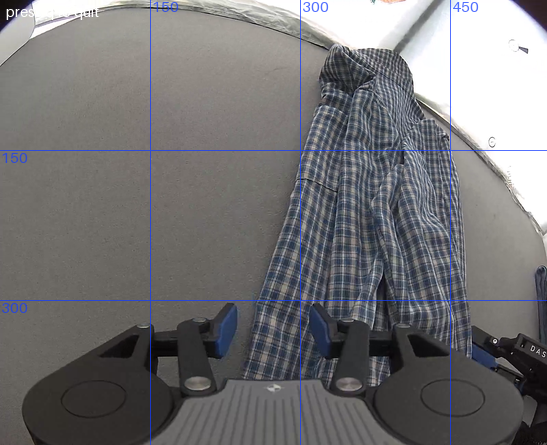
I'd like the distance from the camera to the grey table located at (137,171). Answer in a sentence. The depth of the grey table located at (137,171) is 18.3 centimeters.
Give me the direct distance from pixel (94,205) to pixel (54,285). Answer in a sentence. The estimated distance from pixel (54,285) to pixel (94,205) is 7.0 centimeters.
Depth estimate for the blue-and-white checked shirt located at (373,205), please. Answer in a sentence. The blue-and-white checked shirt located at (373,205) sits 21.6 centimeters from the camera.
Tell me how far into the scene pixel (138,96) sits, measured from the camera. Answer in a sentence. Seen from the camera, pixel (138,96) lies at a depth of 20.8 centimeters.
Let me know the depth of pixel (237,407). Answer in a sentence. From the viewpoint of this photo, pixel (237,407) is 5.1 centimeters away.
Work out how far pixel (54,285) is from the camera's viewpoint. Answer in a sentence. Along the camera's viewing axis, pixel (54,285) is 13.4 centimeters out.
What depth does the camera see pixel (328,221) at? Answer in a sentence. Pixel (328,221) is at a depth of 21.4 centimeters.
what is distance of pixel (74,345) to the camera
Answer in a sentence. In this image, the depth of pixel (74,345) is roughly 12.7 centimeters.
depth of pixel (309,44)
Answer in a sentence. The distance from the camera to pixel (309,44) is 35.5 centimeters.
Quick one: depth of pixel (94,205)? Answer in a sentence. Pixel (94,205) lies at roughly 16.3 centimeters from the camera.
